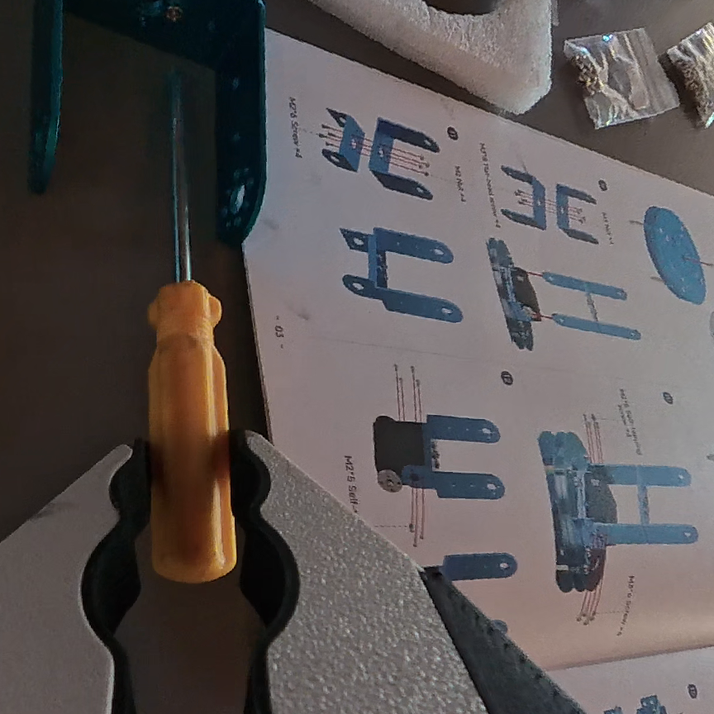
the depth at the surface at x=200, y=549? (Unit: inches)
4.9 inches
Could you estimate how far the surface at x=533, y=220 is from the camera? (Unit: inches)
11.5 inches
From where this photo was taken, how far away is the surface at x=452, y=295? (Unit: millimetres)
246 millimetres
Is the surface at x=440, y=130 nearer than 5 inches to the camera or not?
no
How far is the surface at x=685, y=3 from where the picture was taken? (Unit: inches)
17.1 inches
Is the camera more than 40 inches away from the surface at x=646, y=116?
no
